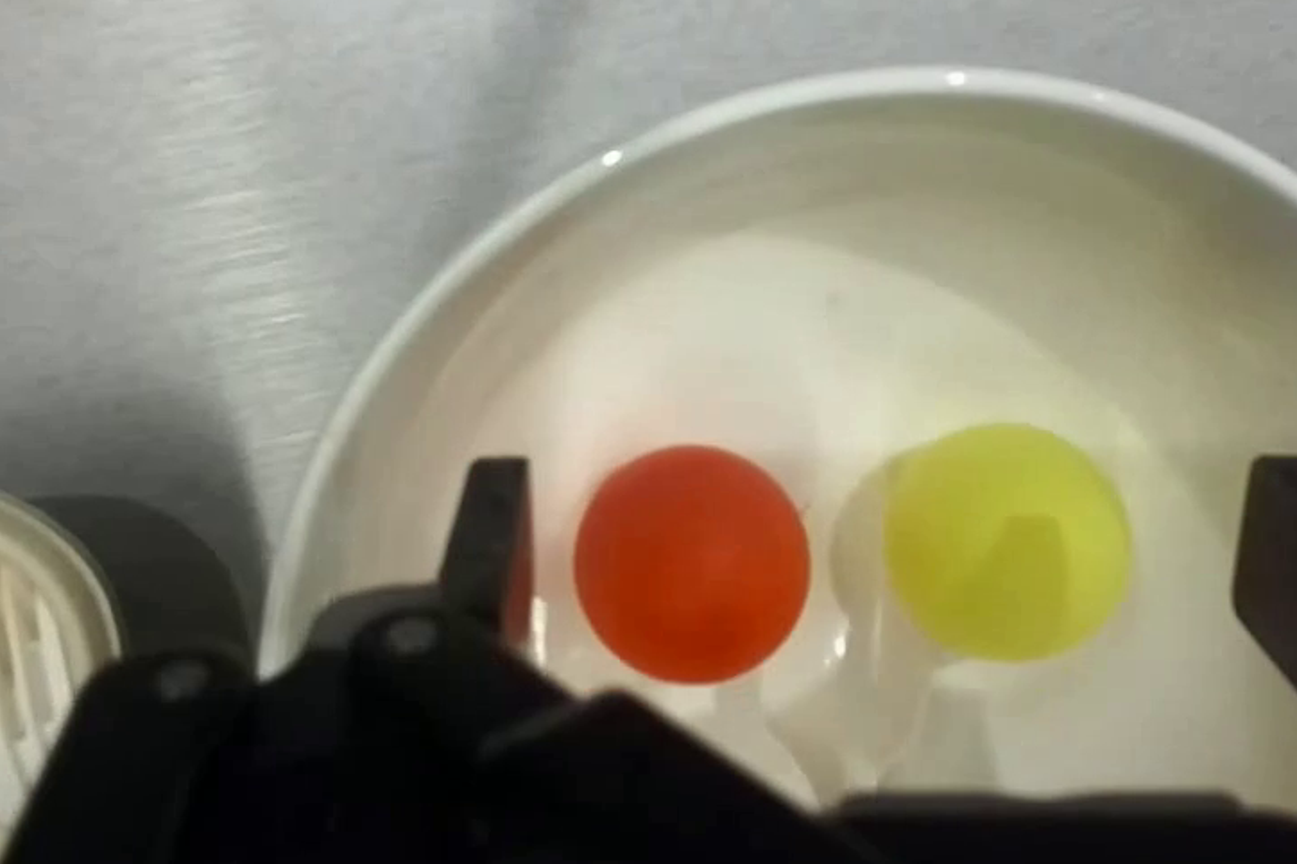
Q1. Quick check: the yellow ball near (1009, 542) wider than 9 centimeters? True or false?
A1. False.

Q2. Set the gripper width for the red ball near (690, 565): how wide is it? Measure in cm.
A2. Best guess: 3.9 centimeters.

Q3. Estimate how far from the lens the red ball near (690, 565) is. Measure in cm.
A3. That's 21.2 centimeters.

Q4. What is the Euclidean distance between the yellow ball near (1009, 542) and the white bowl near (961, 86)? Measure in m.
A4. Looks like 0.083 meters.

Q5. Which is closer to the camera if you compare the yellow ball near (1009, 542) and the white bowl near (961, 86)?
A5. Looks like the white bowl.

